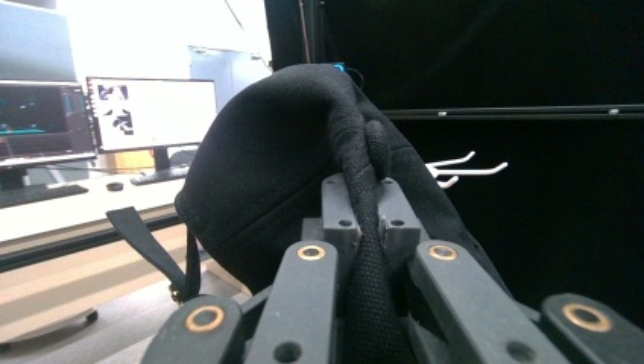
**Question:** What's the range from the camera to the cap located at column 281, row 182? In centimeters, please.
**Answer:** 14.2 centimeters

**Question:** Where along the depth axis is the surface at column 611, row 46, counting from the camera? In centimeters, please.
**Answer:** 88.3 centimeters

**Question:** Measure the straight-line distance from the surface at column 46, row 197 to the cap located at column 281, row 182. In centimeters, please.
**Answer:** 155.9 centimeters

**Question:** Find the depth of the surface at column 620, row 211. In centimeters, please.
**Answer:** 92.7 centimeters

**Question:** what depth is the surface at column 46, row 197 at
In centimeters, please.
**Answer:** 128.1 centimeters

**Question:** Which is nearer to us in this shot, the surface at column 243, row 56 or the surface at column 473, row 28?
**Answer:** the surface at column 473, row 28

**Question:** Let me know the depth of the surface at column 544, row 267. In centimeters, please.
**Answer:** 106.0 centimeters

